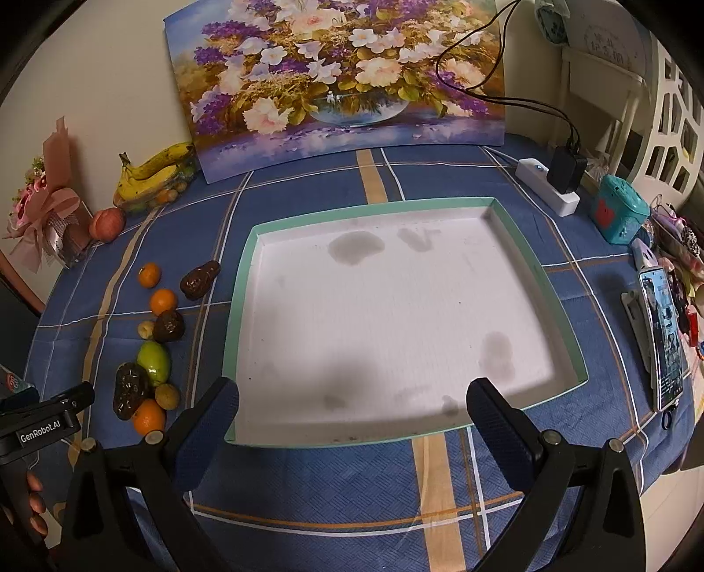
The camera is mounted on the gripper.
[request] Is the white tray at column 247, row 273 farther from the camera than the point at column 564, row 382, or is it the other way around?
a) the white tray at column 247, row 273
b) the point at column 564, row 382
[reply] a)
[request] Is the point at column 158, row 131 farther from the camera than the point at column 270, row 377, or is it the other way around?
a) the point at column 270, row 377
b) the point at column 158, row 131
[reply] b)
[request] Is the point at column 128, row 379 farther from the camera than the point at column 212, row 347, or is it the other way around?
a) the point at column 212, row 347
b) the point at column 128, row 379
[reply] a)
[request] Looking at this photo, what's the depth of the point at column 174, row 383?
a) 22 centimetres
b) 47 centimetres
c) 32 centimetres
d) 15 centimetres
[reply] a)
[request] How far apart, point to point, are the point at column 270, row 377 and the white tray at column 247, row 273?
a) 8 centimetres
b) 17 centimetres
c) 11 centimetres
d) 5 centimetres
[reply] c)
